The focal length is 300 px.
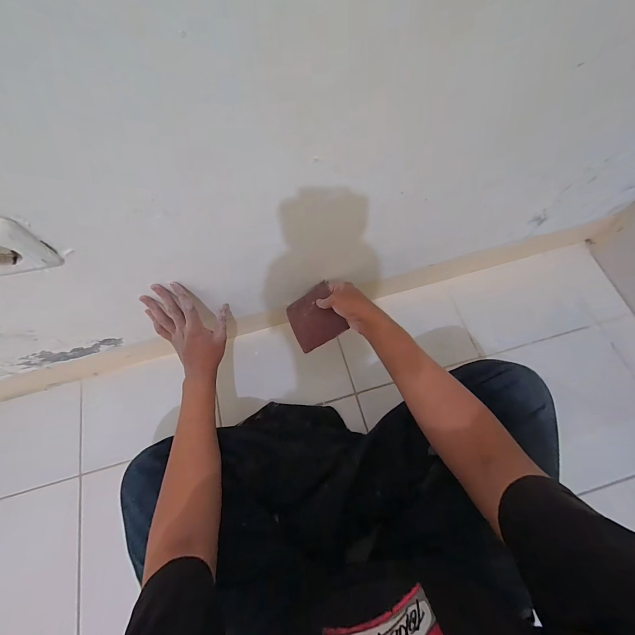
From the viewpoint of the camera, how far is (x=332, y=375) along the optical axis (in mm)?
692

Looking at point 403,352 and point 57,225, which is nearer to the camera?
point 57,225

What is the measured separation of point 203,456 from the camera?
44.9 centimetres

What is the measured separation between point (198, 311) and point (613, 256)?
3.257ft

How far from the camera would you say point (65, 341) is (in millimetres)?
540

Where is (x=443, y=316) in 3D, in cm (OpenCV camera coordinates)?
(31.5, -0.2, 75.7)

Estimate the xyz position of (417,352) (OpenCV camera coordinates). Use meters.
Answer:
(0.147, 0.052, 0.444)

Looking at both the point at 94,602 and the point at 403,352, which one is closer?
the point at 403,352

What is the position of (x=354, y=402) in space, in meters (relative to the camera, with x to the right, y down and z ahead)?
(0.082, 0.187, 0.667)

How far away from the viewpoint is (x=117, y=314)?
49.1 cm

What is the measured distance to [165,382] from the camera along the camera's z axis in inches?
31.64

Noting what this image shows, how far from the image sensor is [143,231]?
1.426 ft

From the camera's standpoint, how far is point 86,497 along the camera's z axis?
621 millimetres

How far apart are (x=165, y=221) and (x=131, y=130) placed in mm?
118

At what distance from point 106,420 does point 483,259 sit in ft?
3.079

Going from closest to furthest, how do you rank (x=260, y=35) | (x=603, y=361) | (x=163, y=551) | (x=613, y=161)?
(x=163, y=551)
(x=260, y=35)
(x=613, y=161)
(x=603, y=361)

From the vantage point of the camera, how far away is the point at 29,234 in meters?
0.316

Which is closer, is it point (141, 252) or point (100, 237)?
point (100, 237)

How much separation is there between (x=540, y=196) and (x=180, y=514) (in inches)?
31.08

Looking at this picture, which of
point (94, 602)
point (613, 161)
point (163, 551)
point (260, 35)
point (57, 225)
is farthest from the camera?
point (94, 602)

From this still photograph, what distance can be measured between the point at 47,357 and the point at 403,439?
671mm

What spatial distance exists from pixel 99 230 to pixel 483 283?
788mm

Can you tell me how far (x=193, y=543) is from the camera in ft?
1.289
